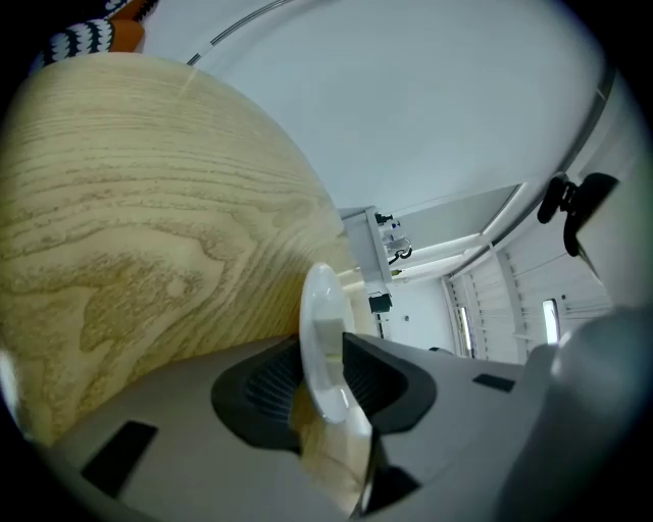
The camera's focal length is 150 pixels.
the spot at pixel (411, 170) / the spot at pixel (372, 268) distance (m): 0.584
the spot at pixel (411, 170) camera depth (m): 0.687
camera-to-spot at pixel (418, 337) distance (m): 3.852
